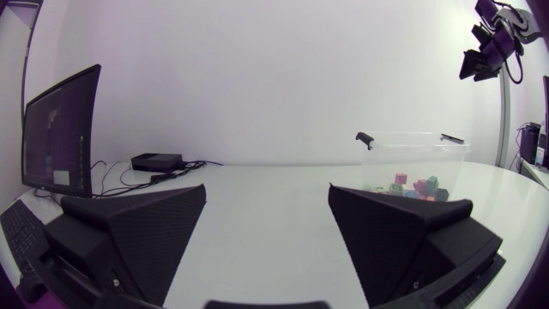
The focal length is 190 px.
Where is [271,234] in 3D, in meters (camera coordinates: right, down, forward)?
(0.010, 0.192, 0.361)

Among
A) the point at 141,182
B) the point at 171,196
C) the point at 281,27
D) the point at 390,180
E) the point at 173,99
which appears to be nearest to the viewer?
the point at 171,196

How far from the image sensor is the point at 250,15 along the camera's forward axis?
700 millimetres

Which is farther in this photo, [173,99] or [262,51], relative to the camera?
[173,99]

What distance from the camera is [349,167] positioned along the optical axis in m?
0.727

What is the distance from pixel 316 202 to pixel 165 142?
0.761 meters

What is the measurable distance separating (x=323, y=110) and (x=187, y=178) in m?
0.596

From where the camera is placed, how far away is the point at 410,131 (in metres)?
0.704

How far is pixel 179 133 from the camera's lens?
0.851 m

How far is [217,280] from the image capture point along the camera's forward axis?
0.780 ft

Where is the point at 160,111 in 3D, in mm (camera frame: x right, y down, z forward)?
(-514, -140, 841)

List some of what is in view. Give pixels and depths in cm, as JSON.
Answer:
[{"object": "container", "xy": [412, 154], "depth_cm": 29.4}]

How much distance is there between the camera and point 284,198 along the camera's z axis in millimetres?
517

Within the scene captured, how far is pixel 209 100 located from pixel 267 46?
1.090ft

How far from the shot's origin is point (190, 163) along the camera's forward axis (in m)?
0.819

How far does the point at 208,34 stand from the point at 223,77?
21.8 cm

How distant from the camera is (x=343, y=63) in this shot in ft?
2.299

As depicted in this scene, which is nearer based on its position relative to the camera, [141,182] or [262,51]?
[141,182]
